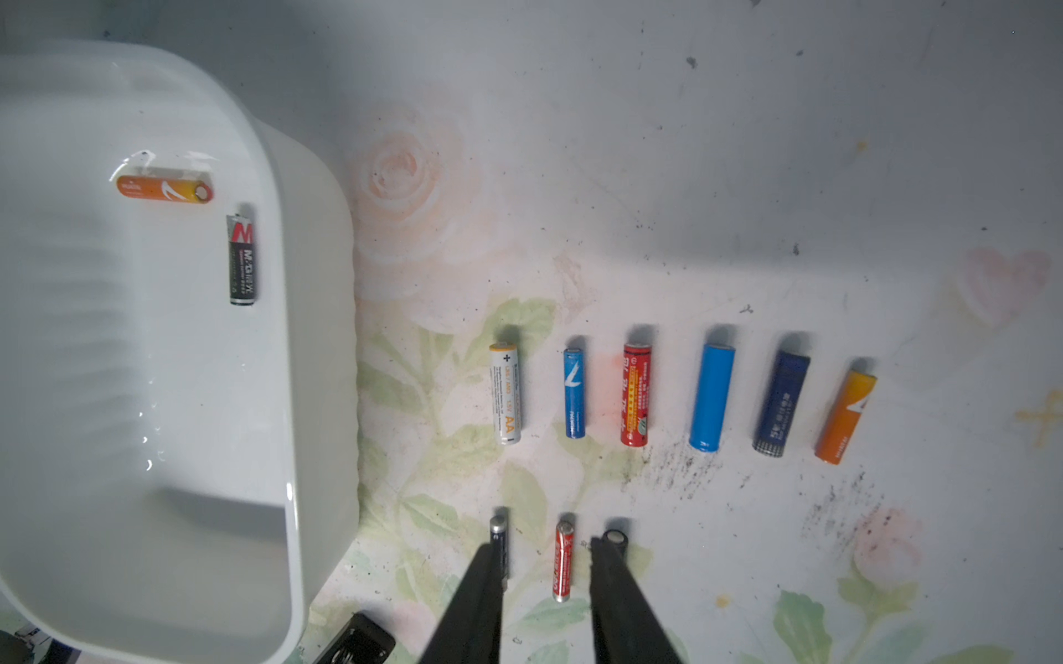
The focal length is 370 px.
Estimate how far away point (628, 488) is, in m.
0.204
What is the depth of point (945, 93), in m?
0.156
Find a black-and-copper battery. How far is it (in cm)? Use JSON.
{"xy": [241, 227], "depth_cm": 19.1}
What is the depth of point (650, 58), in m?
0.166
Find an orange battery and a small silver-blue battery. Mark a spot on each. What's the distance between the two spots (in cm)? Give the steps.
Orange battery: at (858, 385), depth ≈ 17.4 cm
Small silver-blue battery: at (573, 356), depth ≈ 18.5 cm
Offset across the image ≈ 13.2 cm
Depth offset = 18.5 - 17.4 = 1.1 cm
Straight-line distance = √(offset across the image² + depth offset²) = √(13.2² + 1.1²) = 13.2 cm
